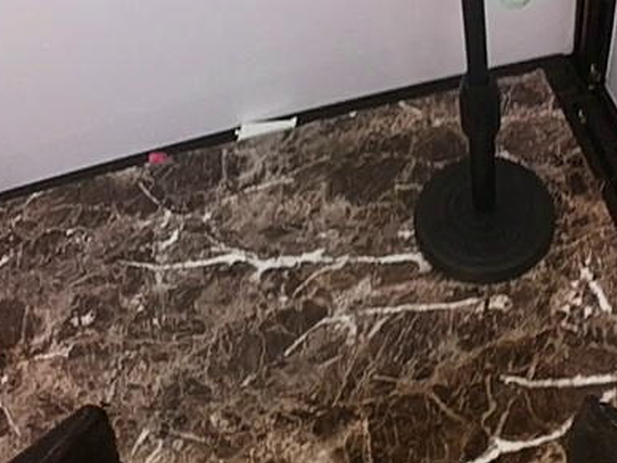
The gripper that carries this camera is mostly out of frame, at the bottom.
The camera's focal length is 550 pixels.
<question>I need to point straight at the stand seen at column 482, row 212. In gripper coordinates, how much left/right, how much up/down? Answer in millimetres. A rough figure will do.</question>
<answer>The gripper should go 102mm to the right and 113mm down.</answer>
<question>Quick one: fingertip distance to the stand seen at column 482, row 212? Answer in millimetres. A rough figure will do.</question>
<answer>Around 319mm, I'd say.</answer>
